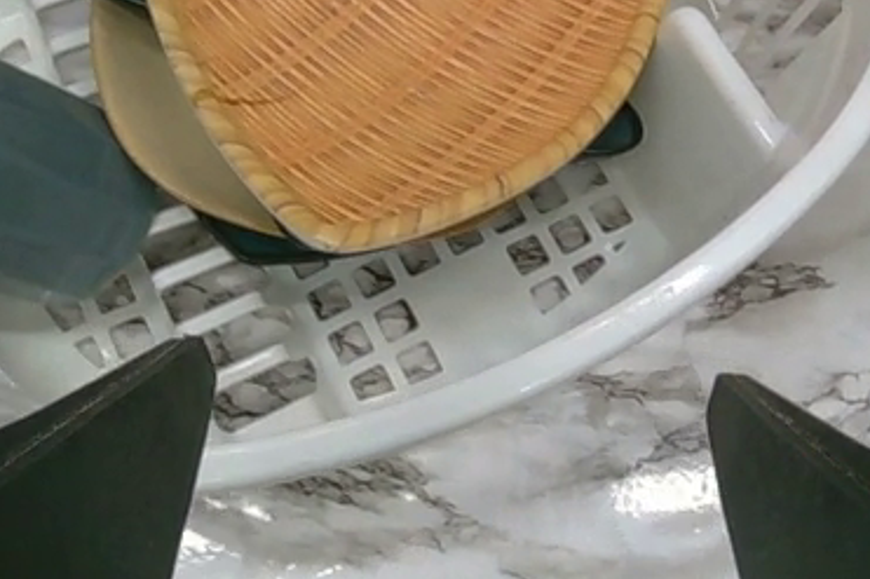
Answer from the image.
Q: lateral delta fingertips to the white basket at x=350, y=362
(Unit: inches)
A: 2.1 in left
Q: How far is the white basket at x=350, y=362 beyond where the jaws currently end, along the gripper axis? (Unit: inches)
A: About 5.7 in
